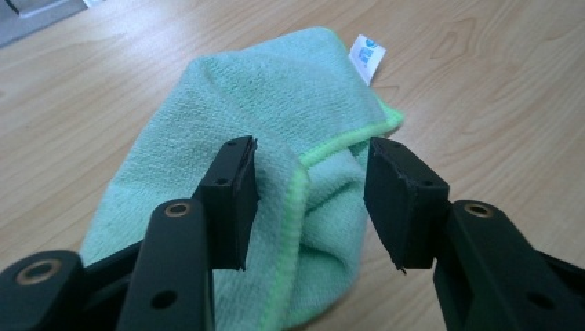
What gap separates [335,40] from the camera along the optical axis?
18.7 cm

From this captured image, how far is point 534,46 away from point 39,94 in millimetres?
340

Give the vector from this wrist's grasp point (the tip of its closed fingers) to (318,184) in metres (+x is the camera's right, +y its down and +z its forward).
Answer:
(0.001, 0.006, 0.015)

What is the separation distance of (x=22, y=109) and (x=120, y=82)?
2.36 inches

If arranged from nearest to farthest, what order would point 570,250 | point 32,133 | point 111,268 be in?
point 111,268 → point 570,250 → point 32,133

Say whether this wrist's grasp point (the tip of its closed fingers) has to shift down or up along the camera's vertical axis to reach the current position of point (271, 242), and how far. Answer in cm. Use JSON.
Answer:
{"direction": "down", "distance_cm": 2.4}

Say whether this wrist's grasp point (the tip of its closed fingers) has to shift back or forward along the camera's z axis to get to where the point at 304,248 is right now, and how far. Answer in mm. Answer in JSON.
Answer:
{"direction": "forward", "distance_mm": 21}

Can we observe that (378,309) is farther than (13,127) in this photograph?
No

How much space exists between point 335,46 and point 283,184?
117 millimetres

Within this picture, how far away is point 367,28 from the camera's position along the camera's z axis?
220 millimetres

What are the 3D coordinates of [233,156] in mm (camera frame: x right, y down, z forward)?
(-18, -3, 92)

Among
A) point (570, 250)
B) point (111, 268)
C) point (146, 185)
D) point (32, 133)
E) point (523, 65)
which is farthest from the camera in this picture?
point (523, 65)

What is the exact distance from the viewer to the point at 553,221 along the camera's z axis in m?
0.153

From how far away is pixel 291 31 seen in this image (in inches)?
8.62

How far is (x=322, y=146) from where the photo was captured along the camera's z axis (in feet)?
0.453

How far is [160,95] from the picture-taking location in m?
0.191

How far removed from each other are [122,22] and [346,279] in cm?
23.9

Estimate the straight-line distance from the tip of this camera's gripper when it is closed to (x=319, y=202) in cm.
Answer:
2.1

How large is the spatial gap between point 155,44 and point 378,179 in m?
0.195

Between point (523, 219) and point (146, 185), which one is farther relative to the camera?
point (523, 219)

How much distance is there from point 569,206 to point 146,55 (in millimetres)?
271

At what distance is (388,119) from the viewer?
173 millimetres

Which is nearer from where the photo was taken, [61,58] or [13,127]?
[13,127]

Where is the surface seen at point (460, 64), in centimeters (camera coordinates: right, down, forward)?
(11.5, -7.0, 20.4)

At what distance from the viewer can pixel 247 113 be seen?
134 mm

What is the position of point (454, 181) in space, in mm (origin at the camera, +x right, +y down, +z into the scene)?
(89, 9, 163)

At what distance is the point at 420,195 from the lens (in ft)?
0.240
